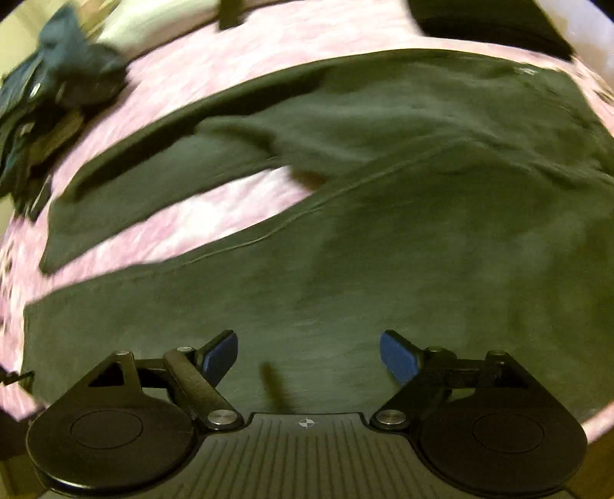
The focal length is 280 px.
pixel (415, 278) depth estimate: 194mm.
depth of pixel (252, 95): 307mm.
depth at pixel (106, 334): 252mm.
